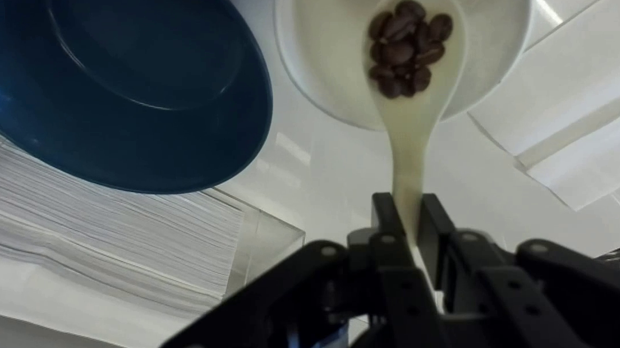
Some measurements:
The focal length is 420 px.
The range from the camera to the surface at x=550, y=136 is 12.4 in.
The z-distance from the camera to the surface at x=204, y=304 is 14.0 in.
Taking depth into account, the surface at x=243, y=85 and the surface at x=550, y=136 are 9.2 in apart.
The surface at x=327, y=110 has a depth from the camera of 6.9 in.
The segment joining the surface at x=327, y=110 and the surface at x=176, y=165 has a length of 6.4 in.
